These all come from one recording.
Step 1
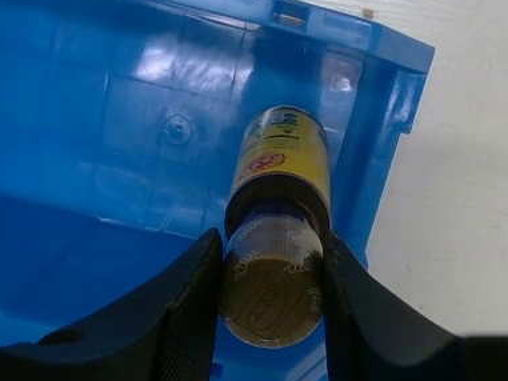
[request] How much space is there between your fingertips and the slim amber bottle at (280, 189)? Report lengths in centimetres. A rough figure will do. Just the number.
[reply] 2
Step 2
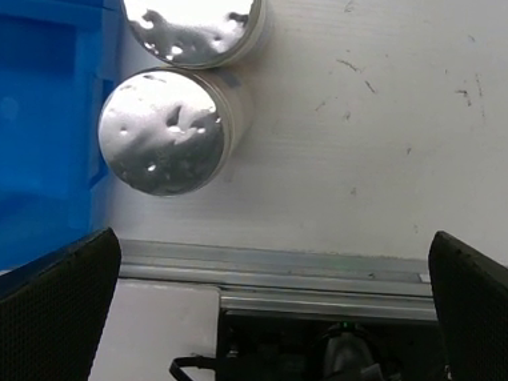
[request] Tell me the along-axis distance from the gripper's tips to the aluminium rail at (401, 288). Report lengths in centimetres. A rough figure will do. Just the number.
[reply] 11
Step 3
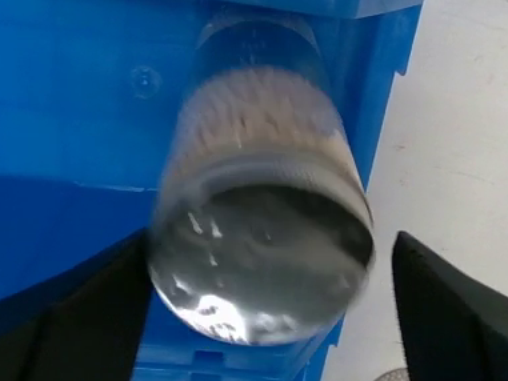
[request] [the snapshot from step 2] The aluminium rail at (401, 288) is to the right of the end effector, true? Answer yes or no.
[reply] Yes
